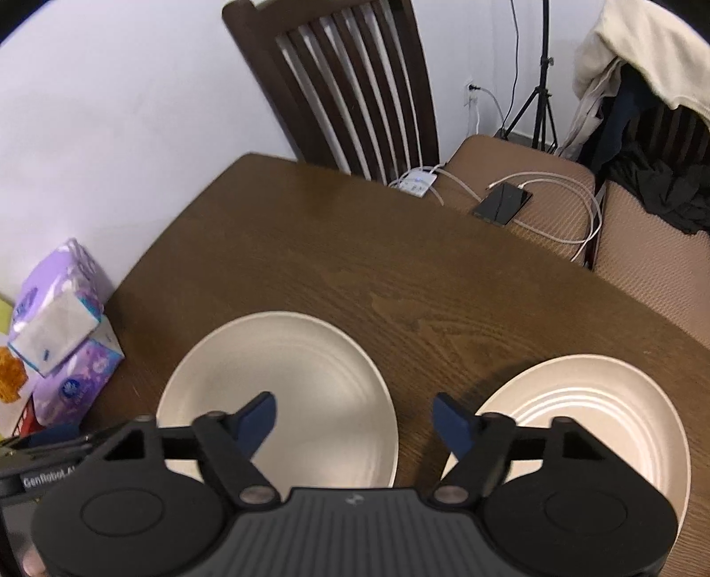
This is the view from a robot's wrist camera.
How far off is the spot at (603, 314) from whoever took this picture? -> 8.6 inches
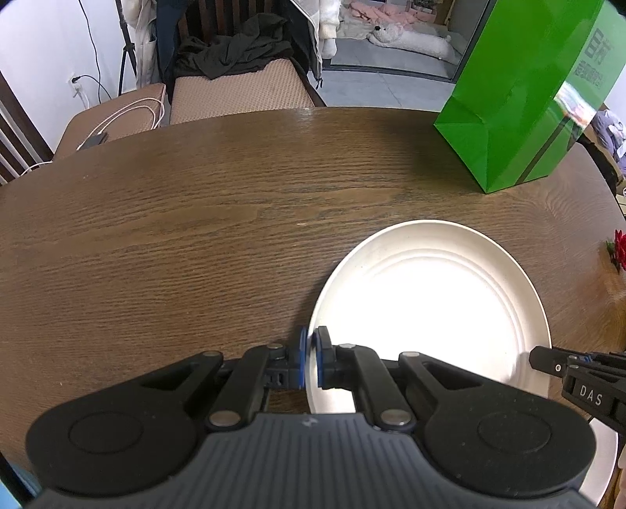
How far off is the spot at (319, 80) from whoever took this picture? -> 36.3 inches
